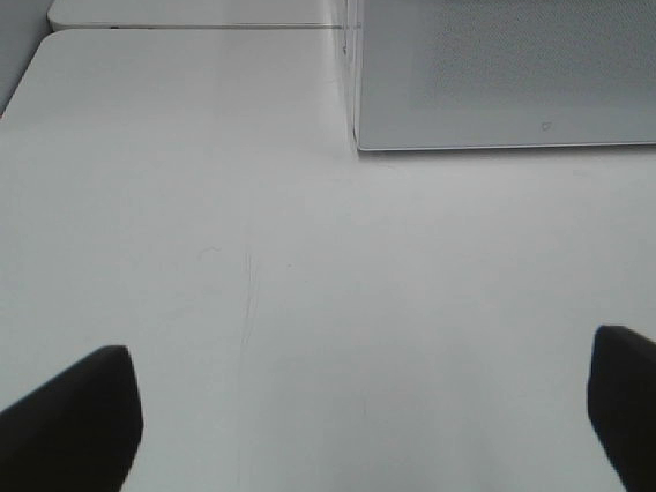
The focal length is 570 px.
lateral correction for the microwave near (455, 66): right
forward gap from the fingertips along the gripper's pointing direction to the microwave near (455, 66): 38.9 cm
